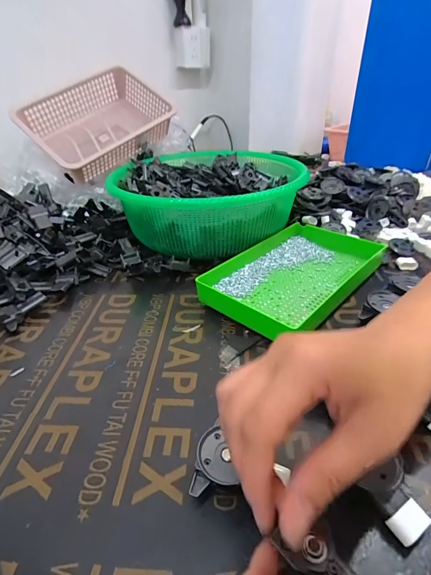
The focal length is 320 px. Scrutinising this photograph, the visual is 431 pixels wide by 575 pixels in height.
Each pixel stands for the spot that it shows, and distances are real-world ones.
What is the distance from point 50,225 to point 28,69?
1.264m

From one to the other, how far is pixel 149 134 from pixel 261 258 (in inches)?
15.08

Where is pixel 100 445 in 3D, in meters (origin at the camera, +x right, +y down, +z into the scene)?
(-0.095, 0.131, 0.265)

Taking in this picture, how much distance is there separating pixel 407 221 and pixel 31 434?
0.644m

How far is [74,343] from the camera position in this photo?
0.369 m

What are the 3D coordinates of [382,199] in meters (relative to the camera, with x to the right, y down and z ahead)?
(0.319, -0.168, 0.613)

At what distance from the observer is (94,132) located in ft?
2.274

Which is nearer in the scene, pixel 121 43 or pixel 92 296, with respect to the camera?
pixel 92 296

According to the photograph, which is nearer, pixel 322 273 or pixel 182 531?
pixel 182 531

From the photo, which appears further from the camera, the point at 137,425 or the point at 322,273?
the point at 322,273

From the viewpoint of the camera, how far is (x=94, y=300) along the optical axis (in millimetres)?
443

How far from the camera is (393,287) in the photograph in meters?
0.395

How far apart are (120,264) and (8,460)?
0.312m

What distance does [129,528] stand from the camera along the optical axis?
21.5 centimetres

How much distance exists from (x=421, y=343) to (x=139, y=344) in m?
0.278

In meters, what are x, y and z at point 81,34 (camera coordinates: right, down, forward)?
(-0.466, -0.879, 1.112)

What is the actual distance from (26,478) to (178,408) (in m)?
0.126

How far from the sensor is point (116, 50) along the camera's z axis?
110.0 cm

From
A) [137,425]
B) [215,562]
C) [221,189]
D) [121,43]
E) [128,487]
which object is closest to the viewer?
[215,562]

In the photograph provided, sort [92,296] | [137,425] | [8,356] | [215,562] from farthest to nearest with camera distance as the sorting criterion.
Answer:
[92,296] → [8,356] → [137,425] → [215,562]

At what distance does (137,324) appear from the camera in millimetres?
395

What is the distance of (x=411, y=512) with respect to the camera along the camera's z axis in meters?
0.205

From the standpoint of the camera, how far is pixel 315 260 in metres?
0.489
